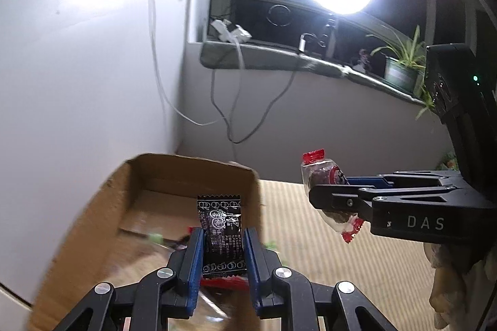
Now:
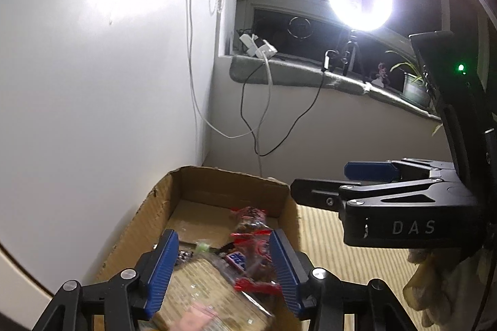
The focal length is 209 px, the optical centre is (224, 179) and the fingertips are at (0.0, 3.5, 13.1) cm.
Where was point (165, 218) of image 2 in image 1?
[124, 209]
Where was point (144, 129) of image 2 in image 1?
[100, 118]
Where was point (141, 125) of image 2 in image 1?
[96, 114]
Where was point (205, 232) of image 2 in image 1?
[163, 224]
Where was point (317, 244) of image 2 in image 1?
[287, 232]
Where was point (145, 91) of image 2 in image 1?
[100, 79]
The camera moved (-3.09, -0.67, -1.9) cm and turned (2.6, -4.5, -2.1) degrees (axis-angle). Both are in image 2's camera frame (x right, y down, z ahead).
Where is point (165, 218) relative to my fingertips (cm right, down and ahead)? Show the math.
In image 1: (124, 209)
Lens distortion: too large to triangulate
Estimated depth ≈ 26.8 cm
Right of the camera ≈ -7.8 cm
Down from the camera ≈ 5.1 cm
From the fingertips = (right, down, depth) - fingertips = (-7.8, 5.1, 26.8) - (0.0, 3.5, 13.1) = (-7.8, 1.6, 13.7) cm
Between the fingers? no
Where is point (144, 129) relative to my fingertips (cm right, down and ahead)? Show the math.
In image 1: (100, 118)
Lens distortion: too large to triangulate
Estimated depth ≈ 26.1 cm
Right of the camera ≈ -10.7 cm
Down from the camera ≈ -6.8 cm
From the fingertips = (right, down, depth) - fingertips = (-10.7, -6.8, 26.1) - (0.0, 3.5, 13.1) = (-10.7, -10.3, 13.0) cm
Between the fingers? no
